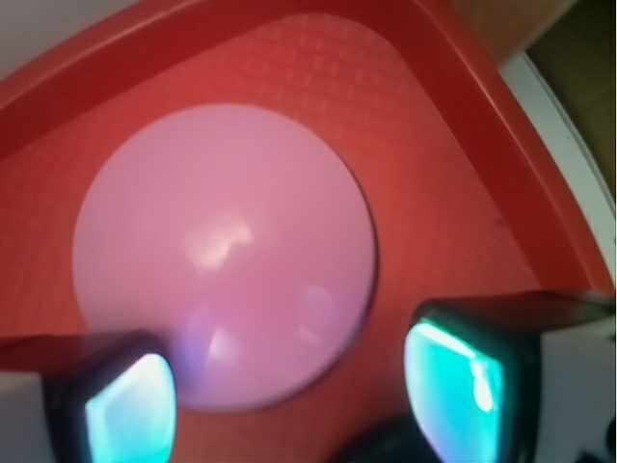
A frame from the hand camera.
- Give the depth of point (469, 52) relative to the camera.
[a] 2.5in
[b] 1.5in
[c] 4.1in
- c
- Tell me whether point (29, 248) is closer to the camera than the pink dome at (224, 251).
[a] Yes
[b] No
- b
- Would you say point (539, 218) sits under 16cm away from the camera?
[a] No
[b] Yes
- b
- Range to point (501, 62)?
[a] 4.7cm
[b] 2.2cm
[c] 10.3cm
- c
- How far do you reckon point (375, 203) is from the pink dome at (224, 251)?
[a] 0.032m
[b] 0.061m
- b
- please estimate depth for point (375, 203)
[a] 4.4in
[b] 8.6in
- a
